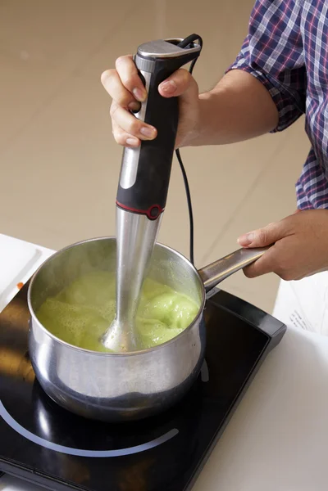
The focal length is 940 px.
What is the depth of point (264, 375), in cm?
115.1
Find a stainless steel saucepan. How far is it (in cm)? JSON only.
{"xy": [125, 370], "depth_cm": 96.4}
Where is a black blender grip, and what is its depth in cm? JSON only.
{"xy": [157, 147], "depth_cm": 98.2}
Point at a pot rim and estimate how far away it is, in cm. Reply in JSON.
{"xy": [104, 352], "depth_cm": 97.6}
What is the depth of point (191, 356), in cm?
101.6
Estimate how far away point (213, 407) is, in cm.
106.9
